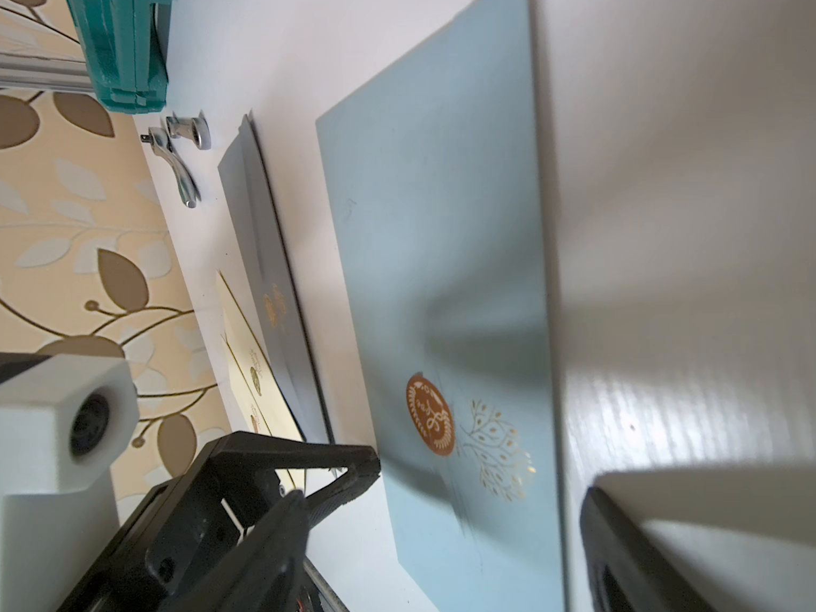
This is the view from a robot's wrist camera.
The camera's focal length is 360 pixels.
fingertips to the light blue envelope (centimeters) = left 0.5, up 8.2 and forward 5.0
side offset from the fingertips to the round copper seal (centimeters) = left 0.6
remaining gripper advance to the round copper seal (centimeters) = 4.8
